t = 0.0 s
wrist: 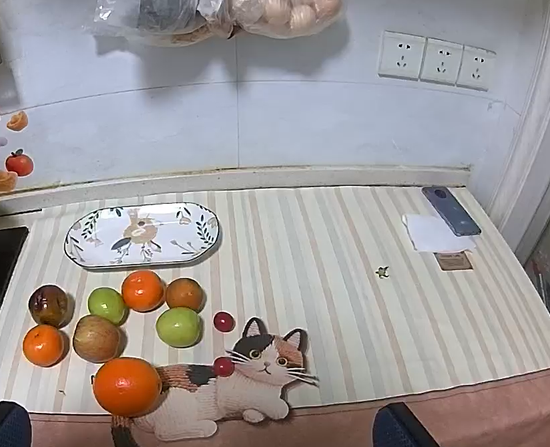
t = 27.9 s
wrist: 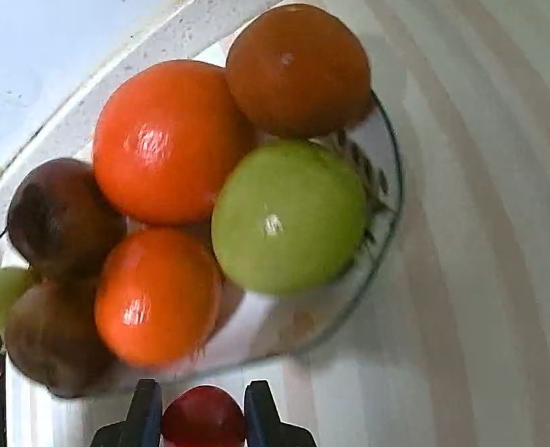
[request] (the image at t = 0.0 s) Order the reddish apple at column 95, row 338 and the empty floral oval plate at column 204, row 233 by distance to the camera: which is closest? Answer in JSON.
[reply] {"answer": "reddish apple"}
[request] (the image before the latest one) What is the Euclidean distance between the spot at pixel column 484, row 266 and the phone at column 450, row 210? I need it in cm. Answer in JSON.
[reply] {"answer_cm": 16.3}
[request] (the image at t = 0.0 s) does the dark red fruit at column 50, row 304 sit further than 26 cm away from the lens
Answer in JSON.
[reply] {"answer": true}
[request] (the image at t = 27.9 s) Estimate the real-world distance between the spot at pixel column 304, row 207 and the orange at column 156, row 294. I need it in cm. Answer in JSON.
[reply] {"answer_cm": 6.2}
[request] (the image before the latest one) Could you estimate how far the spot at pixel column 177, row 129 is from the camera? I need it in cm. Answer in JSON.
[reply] {"answer_cm": 74.9}
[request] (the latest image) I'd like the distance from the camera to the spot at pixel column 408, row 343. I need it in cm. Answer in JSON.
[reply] {"answer_cm": 15.1}
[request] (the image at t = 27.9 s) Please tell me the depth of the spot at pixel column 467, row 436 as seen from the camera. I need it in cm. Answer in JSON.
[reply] {"answer_cm": 12.6}
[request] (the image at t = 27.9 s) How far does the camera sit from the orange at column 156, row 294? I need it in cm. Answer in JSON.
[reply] {"answer_cm": 14.4}
